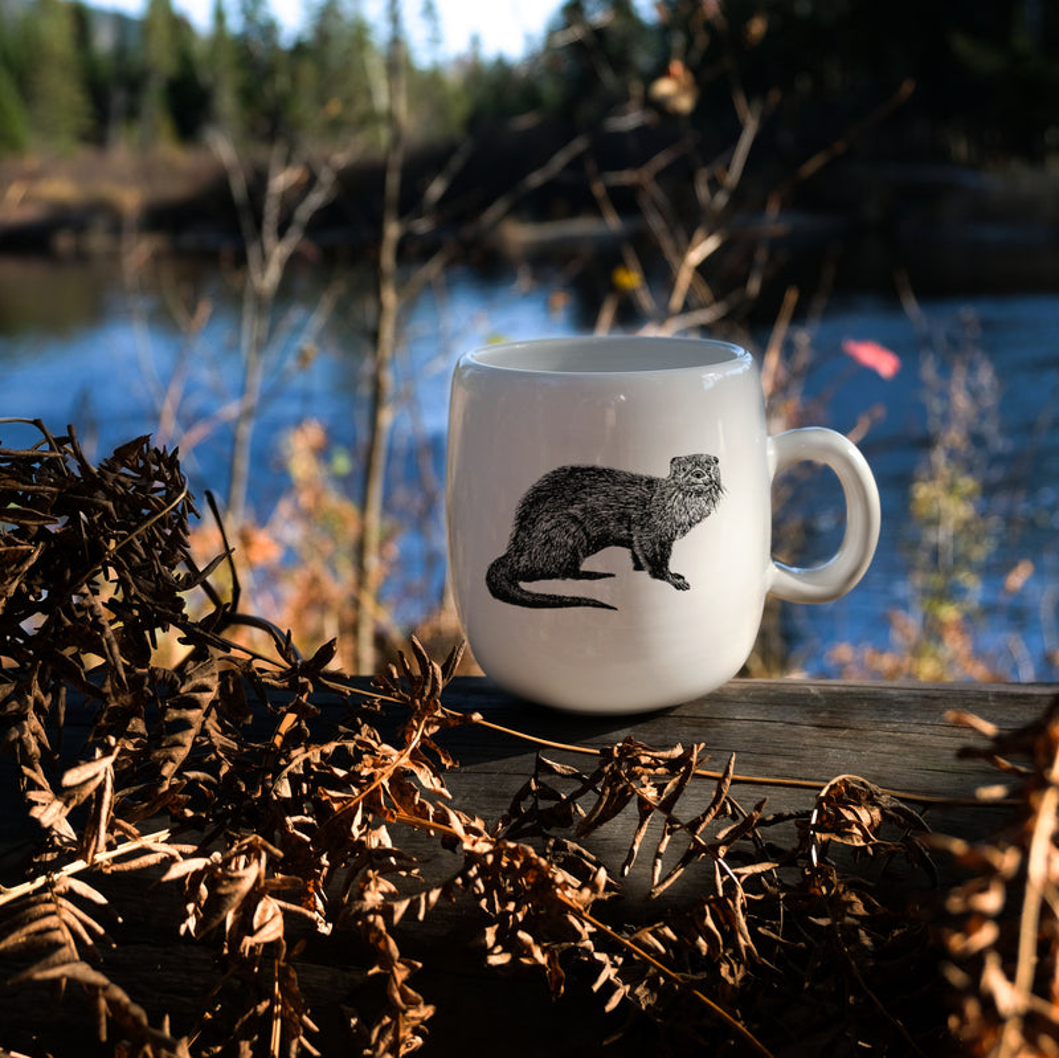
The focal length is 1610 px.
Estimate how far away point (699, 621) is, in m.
0.431
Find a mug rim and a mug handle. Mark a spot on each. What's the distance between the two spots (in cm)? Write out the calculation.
Mug rim: at (612, 348), depth ~ 49.1 cm
Mug handle: at (855, 515), depth ~ 46.2 cm
Offset in the image plane ~ 8.5 cm
Depth offset = 49.1 - 46.2 = 2.9 cm
Total distance = sqrt(offset in the image plane**2 + depth offset**2) = sqrt(8.5**2 + 2.9**2) = 9.0 cm
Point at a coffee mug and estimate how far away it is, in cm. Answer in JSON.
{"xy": [625, 515], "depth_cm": 41.8}
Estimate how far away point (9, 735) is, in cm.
34.7
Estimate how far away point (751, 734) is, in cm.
43.2
